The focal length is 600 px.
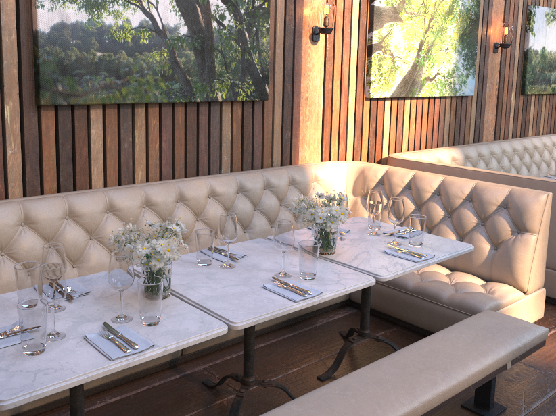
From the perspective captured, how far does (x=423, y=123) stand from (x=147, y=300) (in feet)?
13.8

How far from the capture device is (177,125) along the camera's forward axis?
3.84 m

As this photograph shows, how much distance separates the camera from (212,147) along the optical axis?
4063 mm

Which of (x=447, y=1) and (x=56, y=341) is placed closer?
(x=56, y=341)

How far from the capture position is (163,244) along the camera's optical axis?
2226mm

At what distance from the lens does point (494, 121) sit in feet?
21.6

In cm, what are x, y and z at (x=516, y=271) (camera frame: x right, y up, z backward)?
(143, -37, -368)

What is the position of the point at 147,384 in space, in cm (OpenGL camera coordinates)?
(-65, -88, -304)

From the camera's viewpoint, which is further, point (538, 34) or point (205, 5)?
point (538, 34)

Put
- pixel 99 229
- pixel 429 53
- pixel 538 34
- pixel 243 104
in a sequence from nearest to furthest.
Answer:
pixel 99 229, pixel 243 104, pixel 429 53, pixel 538 34

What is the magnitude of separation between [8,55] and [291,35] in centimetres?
206

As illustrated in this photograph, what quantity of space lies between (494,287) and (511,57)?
3838 mm

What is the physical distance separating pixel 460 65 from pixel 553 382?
3.49 m

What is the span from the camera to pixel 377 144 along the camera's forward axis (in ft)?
17.3

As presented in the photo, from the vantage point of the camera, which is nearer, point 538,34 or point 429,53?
point 429,53

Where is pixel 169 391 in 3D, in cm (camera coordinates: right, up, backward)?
(-53, -89, -299)

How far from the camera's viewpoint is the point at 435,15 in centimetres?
542

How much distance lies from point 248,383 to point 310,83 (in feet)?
8.41

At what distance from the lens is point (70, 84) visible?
325 centimetres

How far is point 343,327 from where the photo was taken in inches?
149

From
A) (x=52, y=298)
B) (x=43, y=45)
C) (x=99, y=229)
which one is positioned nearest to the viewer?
(x=52, y=298)

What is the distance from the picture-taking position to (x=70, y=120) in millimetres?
3354

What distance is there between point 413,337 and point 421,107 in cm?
264
